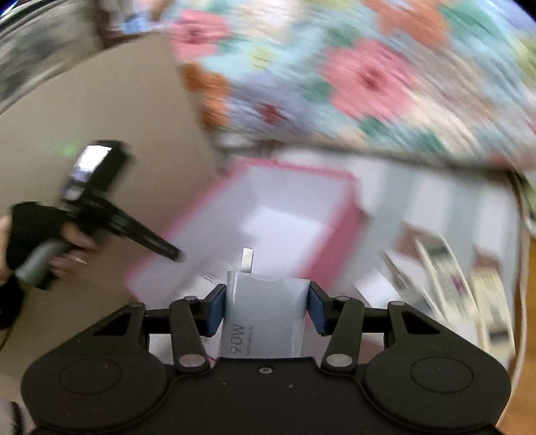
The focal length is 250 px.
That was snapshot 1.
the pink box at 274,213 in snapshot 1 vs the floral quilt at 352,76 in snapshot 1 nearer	floral quilt
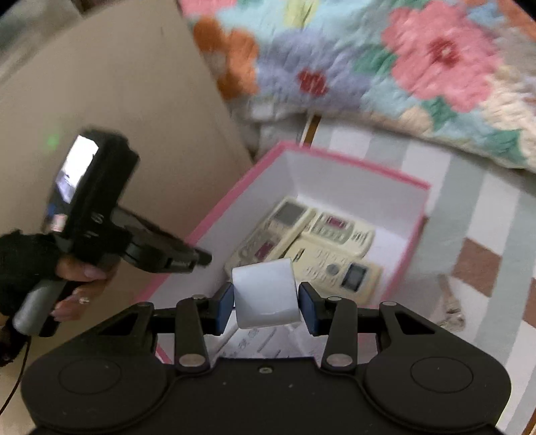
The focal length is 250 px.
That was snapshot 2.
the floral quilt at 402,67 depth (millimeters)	234
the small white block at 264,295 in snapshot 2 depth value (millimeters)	131
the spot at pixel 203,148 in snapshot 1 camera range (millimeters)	448
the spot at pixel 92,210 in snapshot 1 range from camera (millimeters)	200
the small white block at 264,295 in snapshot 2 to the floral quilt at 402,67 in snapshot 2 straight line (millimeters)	321
